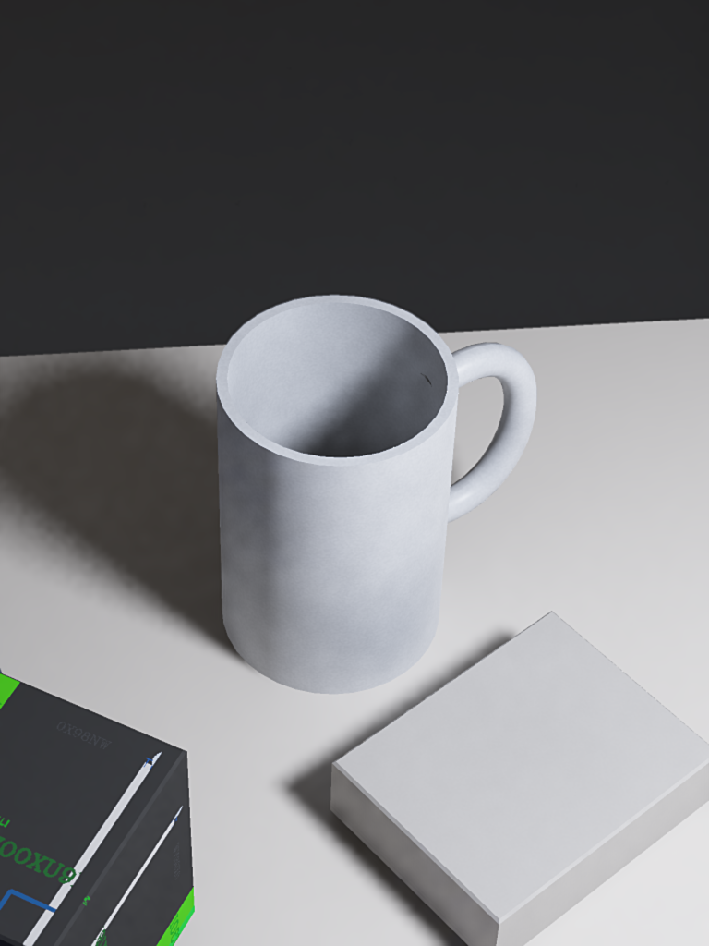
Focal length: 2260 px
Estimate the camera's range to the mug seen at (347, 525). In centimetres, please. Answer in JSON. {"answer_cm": 60.9}
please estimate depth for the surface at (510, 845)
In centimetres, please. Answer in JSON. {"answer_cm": 60.0}
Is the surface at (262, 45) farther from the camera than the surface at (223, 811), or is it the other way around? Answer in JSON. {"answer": "surface at (262, 45)"}
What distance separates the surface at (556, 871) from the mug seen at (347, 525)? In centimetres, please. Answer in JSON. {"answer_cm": 10.7}
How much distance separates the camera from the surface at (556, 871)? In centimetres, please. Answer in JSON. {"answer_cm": 59.5}
